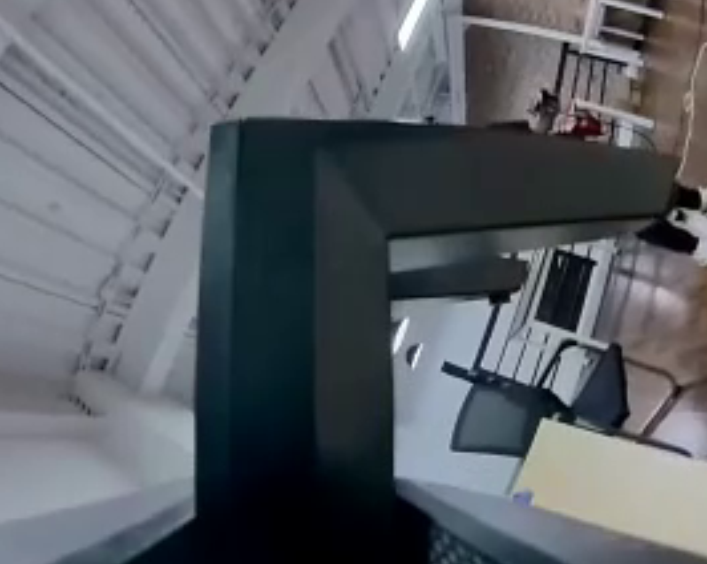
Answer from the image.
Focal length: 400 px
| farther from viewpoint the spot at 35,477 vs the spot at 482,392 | the spot at 482,392 |
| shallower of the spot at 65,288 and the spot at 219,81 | the spot at 65,288 |
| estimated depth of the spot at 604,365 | 5.4 feet |
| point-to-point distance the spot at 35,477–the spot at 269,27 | 10.0 feet |
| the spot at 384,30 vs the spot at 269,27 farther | the spot at 384,30 |
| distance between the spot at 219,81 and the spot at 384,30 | 9.1 feet |
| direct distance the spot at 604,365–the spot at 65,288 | 8.8 feet |
